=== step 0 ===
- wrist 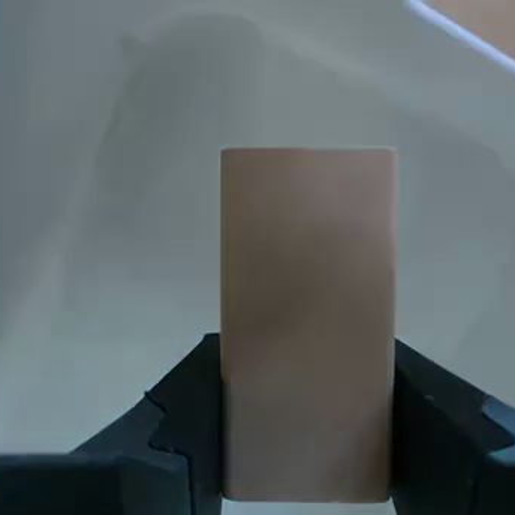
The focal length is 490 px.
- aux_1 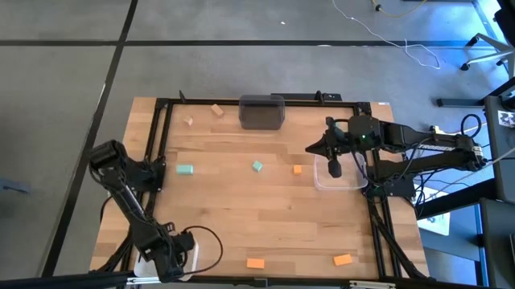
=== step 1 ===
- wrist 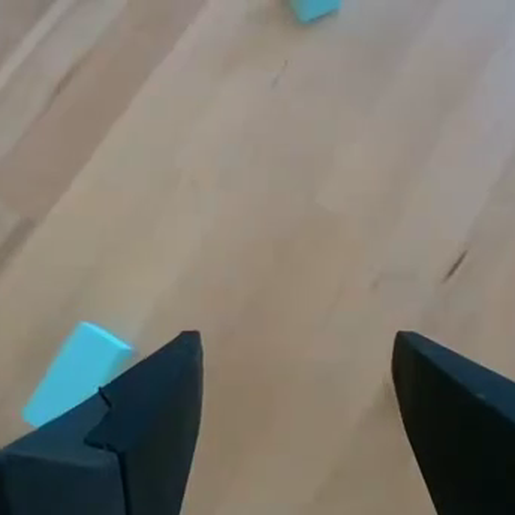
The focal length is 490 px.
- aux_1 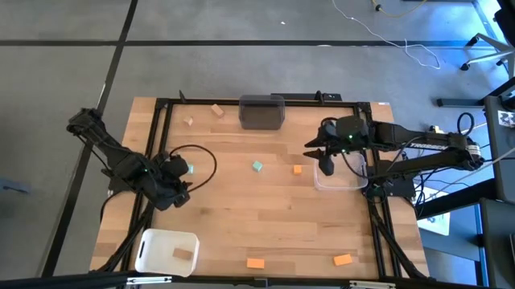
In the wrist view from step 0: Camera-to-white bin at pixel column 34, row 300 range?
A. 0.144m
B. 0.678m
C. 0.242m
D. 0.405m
A
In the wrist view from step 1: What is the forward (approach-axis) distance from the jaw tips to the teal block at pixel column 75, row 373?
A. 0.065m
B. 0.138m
B
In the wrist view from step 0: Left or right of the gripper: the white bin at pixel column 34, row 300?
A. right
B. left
B
